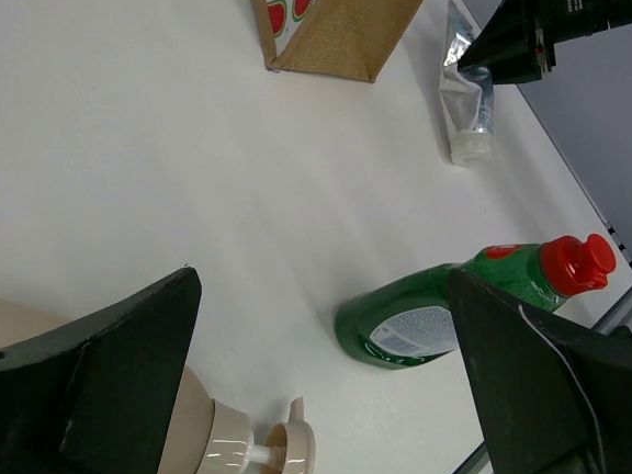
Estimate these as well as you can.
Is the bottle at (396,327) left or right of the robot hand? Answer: right
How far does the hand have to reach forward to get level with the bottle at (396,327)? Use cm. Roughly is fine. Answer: 5
